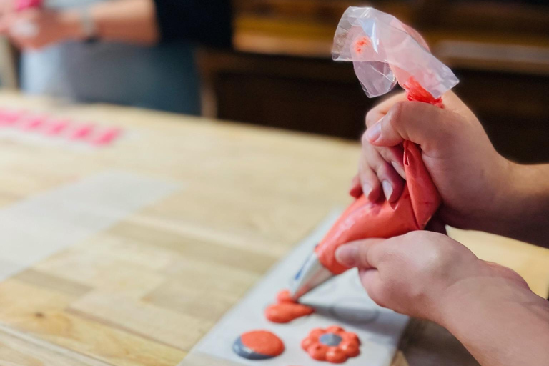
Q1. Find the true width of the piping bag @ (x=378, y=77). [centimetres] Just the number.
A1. 10.3

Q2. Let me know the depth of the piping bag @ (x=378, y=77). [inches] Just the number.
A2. 26.1

